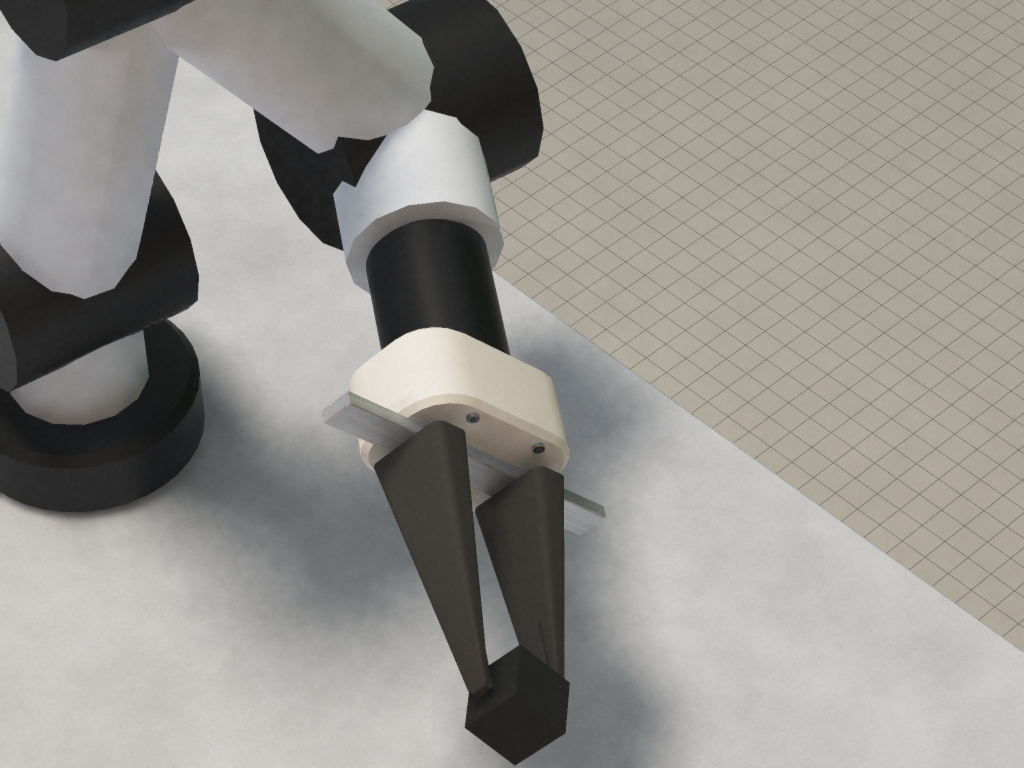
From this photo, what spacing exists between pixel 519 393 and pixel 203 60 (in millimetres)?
163

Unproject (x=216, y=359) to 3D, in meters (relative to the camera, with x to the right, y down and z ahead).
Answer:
(-0.132, -0.011, 1.375)

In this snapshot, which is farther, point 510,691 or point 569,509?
point 569,509

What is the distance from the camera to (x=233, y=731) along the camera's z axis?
1.228m

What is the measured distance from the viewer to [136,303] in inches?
49.40

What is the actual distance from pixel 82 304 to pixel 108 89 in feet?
0.536

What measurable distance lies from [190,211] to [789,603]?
0.359m

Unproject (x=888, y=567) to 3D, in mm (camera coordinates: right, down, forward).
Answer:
(157, 77, 1286)

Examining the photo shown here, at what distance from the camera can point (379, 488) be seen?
51.95 inches

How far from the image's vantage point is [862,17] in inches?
100.88

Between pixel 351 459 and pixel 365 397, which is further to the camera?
pixel 351 459

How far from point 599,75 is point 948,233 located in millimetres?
327

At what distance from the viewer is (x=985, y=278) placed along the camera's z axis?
7.680 feet

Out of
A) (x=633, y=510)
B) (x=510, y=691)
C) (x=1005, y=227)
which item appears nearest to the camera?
(x=510, y=691)

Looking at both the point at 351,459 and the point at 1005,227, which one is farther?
the point at 1005,227

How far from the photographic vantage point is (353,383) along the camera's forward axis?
1108mm

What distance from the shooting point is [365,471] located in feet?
4.352

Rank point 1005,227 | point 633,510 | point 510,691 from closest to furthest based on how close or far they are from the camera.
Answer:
point 510,691, point 633,510, point 1005,227

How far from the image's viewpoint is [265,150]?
122.1 centimetres

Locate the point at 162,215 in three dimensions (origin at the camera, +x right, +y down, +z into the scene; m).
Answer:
(-0.142, -0.068, 1.252)

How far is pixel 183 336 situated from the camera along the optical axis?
4.392 ft

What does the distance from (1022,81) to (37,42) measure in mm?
1572

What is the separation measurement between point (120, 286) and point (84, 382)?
5.6cm
